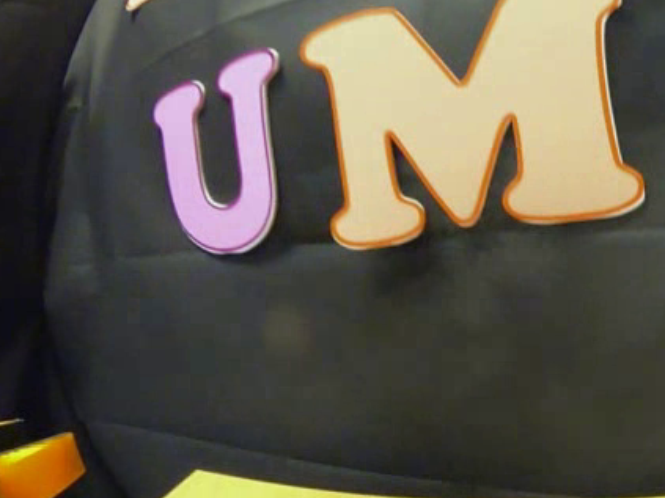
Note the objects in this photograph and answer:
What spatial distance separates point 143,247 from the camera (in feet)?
2.544

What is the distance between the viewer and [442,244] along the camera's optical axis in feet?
1.779

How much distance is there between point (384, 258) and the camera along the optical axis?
1.908 ft

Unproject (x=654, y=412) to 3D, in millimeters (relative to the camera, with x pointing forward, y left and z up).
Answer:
(428, -322, -189)

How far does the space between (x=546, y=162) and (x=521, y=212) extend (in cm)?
6.3

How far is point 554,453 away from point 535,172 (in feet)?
1.152

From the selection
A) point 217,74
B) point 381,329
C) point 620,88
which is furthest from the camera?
point 217,74

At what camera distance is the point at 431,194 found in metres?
0.539

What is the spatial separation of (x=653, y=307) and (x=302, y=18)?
1.900 ft

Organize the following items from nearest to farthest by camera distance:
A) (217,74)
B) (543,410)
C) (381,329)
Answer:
1. (543,410)
2. (381,329)
3. (217,74)

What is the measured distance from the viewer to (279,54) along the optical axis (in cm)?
63.6

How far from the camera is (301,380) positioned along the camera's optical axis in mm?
671

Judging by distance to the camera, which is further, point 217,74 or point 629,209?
point 217,74

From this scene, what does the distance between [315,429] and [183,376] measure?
0.830 ft

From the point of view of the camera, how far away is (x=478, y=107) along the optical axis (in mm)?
500

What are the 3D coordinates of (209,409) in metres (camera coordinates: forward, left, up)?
(0.766, 0.212, -0.258)

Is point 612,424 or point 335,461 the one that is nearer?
point 612,424

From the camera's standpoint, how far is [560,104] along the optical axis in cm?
46.1

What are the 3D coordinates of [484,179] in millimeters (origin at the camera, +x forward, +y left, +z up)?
(507, -150, 81)

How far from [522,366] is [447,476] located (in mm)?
201

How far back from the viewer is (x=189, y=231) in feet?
2.394

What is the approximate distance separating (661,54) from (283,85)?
0.437m

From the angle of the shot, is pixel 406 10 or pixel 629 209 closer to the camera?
pixel 629 209
